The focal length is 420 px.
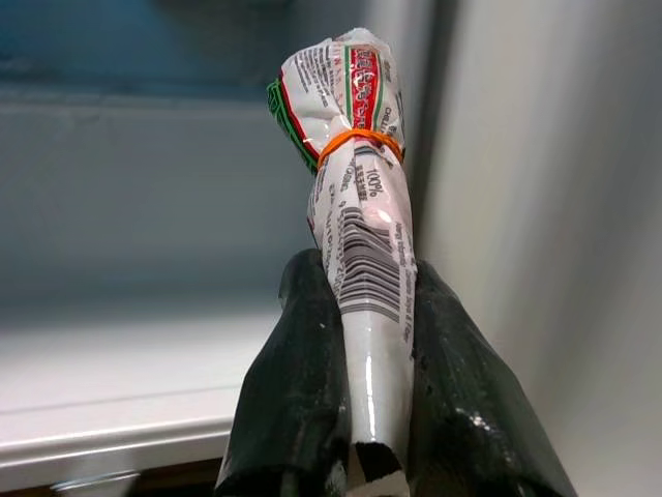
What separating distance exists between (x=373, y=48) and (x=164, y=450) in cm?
24.9

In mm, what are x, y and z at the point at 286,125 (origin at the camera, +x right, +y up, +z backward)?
(-13, 33, -119)

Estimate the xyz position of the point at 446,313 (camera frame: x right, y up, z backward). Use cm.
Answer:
(1.8, -1.1, -6.6)

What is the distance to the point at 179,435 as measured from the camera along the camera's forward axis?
0.832 ft

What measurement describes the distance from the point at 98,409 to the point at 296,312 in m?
0.265

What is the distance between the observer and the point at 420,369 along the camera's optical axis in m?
0.064

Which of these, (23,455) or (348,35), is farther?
(23,455)

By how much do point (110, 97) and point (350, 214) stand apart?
12.96 inches

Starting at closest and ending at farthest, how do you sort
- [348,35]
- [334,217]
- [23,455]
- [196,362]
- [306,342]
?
1. [306,342]
2. [334,217]
3. [348,35]
4. [23,455]
5. [196,362]

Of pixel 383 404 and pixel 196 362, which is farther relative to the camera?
pixel 196 362

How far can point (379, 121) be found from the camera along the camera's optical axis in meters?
0.106

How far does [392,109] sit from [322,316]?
0.068 m

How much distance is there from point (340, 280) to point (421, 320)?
0.015 metres

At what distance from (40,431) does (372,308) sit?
0.911ft

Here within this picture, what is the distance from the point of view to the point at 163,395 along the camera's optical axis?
0.282 m

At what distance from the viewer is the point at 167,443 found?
0.815ft

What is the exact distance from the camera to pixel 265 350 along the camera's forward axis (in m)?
0.063

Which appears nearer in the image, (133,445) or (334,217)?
(334,217)

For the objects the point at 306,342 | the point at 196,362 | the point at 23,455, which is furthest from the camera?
the point at 196,362

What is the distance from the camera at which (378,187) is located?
0.274 feet

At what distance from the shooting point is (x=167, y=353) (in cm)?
31.9

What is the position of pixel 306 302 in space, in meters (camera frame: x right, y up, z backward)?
(-0.004, -0.010, -0.067)

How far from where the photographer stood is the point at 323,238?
84 millimetres
